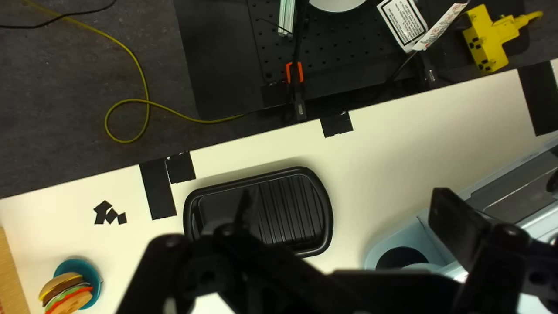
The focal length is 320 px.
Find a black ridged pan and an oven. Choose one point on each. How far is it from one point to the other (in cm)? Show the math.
Black ridged pan: at (328, 205), depth ~ 55.2 cm
Oven: at (409, 237), depth ~ 53.8 cm
Difference in the image plane ~ 14.4 cm
Depth difference = 55.2 - 53.8 = 1.4 cm
Total distance = sqrt(difference in the image plane**2 + depth difference**2) = sqrt(14.4**2 + 1.4**2) = 14.5 cm
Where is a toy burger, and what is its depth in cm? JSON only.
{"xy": [66, 294], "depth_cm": 58.1}
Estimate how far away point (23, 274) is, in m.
0.655
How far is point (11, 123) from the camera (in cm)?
153.5
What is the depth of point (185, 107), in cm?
143.9
